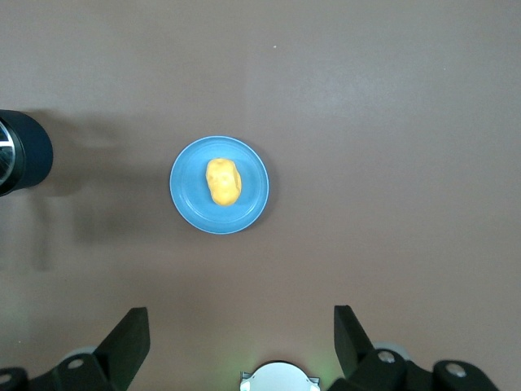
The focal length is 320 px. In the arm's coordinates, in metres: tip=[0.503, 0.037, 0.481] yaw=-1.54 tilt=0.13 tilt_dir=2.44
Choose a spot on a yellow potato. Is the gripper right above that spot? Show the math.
Yellow potato: pixel (223, 177)
Where the gripper would land: (275, 176)
Gap right in the picture ≈ -0.094 m
Gap up in the picture ≈ 0.006 m
Picture right, in the arm's axes = (cos(yaw), sin(yaw)) = (cos(-1.54), sin(-1.54)) = (0.031, -1.000)
Picture up, in the arm's axes = (-sin(yaw), cos(yaw)) = (1.000, 0.031)
Move = gap right × picture right + gap up × picture up = -0.094 × (0.031, -1.000) + 0.006 × (1.000, 0.031) = (0.003, 0.094) m
Goal = tip + move = (0.503, 0.037) + (0.003, 0.094) = (0.506, 0.131) m
Length of the move = √(0.003² + 0.094²) = 0.094 m
Lined up (within 0.02 m)? 0.094 ≥ 0.02, so no
